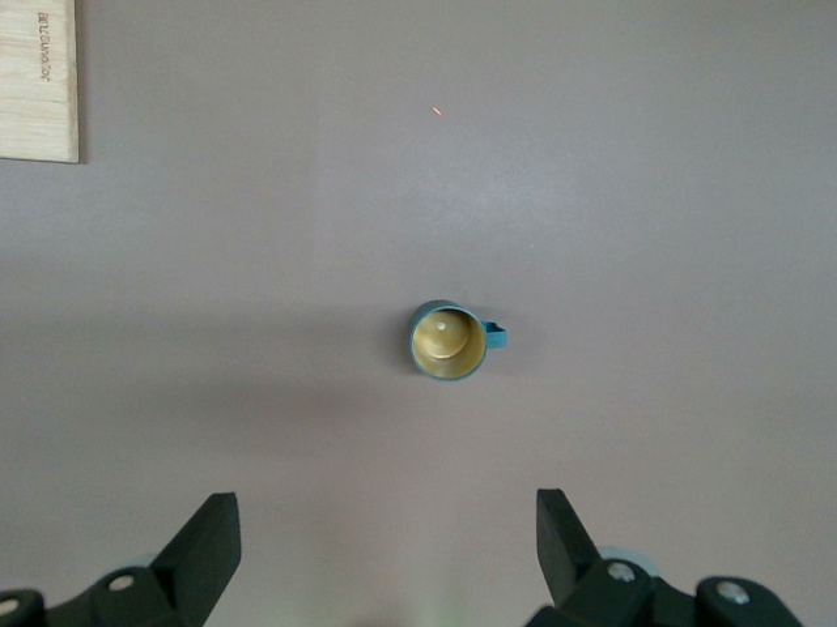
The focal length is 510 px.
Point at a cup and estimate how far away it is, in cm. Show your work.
Pixel: (451, 340)
Opposite edges: (435, 377), (469, 311)
Apparent size = √((469 − 435)² + (377 − 311)²) = 74 px
Actual size ≈ 8.9 cm
Depth = focal length × actual size ÷ apparent size = 510 × 8.9 ÷ 74 = 61.3 cm
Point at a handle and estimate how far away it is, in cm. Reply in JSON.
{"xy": [495, 336], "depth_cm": 55.3}
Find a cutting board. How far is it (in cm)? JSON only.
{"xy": [39, 94], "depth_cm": 55.7}
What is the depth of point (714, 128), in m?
0.601
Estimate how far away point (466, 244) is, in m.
0.612
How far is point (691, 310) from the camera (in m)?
0.632
